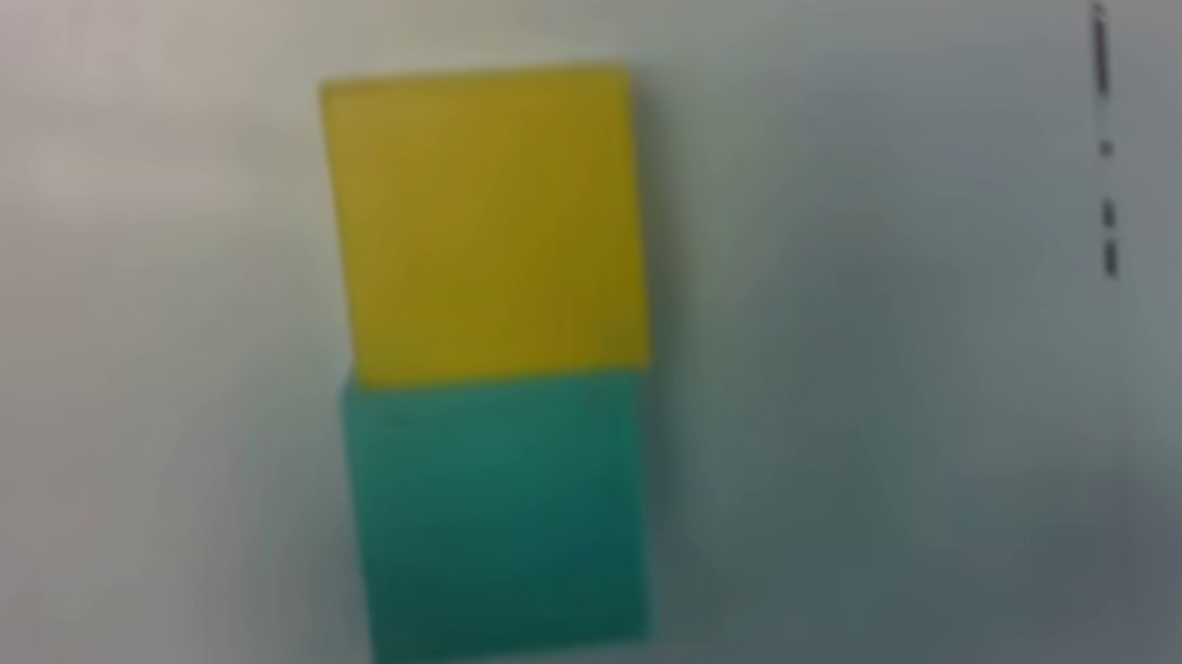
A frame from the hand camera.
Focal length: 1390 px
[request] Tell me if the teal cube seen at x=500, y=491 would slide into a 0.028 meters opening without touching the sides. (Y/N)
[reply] N
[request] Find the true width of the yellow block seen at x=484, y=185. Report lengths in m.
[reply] Somewhere near 0.04 meters.
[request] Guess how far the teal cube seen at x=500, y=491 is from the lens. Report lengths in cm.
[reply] Close to 20 centimeters.
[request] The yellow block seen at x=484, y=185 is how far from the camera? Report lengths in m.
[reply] 0.19 meters from the camera.
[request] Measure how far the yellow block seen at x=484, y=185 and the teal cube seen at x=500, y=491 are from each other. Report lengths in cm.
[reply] About 4 centimeters.
